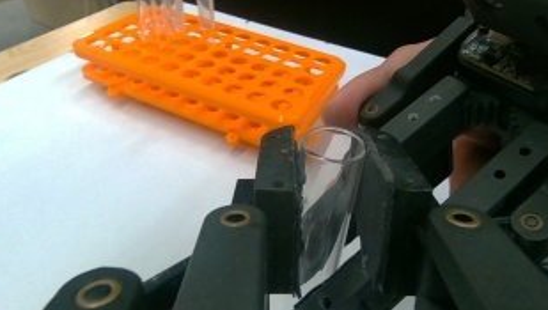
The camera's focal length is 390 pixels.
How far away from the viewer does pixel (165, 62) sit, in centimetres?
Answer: 35cm, roughly.
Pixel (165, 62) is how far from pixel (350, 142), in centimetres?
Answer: About 29cm, straight-line.
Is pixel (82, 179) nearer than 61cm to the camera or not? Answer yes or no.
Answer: yes
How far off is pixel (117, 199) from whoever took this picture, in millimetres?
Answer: About 293mm.
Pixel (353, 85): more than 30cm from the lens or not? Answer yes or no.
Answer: no
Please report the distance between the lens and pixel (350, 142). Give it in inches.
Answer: Estimated at 4in.
